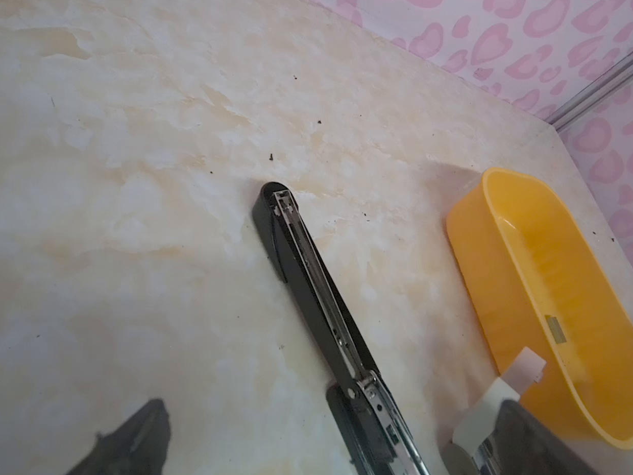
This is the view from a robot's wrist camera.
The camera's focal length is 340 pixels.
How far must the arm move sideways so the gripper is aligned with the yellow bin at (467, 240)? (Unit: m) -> 0.144 right
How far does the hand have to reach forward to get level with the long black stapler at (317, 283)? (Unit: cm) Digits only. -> 13.0
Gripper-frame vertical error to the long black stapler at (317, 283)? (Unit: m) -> 0.051 down
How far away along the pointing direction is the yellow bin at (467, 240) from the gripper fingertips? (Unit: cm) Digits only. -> 23.9
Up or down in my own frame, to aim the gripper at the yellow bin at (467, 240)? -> down
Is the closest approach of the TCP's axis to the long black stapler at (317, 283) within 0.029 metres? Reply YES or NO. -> NO.
